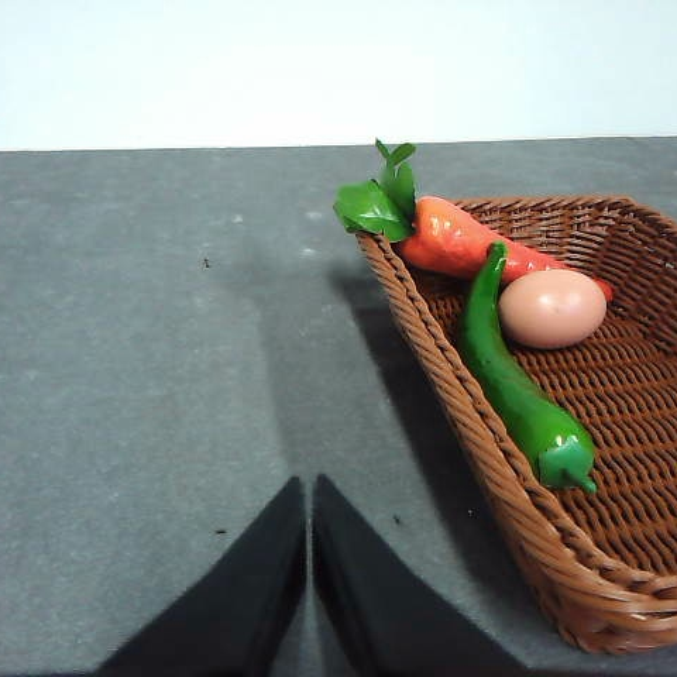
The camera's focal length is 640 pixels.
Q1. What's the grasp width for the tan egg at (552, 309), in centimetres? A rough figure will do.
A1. 6 cm

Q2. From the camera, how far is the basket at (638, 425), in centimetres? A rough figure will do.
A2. 32 cm

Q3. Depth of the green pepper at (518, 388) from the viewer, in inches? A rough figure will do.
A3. 11 in

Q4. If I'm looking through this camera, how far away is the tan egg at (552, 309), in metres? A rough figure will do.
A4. 0.34 m

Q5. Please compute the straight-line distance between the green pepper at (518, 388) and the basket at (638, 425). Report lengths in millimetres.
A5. 81 mm

